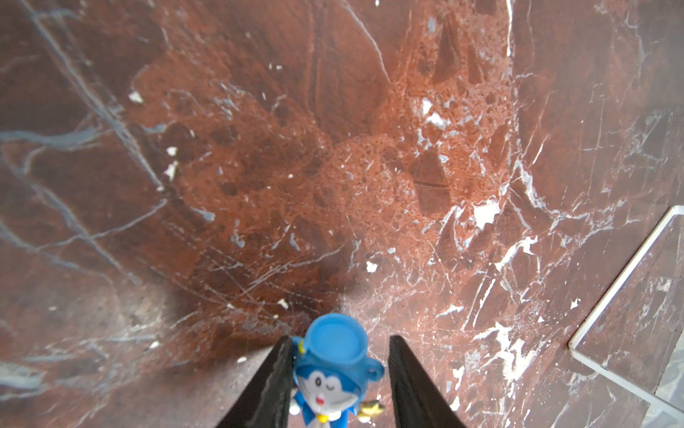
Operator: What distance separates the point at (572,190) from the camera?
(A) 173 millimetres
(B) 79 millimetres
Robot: A
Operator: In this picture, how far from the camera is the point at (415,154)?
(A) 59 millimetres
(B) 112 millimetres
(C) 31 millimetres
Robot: B
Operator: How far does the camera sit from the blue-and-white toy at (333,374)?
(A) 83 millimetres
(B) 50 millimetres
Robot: A
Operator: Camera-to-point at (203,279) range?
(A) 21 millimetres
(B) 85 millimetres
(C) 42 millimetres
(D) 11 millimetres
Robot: B
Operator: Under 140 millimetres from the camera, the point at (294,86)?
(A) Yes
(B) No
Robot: A
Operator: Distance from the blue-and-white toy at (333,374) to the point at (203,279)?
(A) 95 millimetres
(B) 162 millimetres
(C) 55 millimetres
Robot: C
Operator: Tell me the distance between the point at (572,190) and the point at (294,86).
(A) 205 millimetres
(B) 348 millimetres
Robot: A
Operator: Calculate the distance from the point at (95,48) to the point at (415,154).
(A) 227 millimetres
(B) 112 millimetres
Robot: B
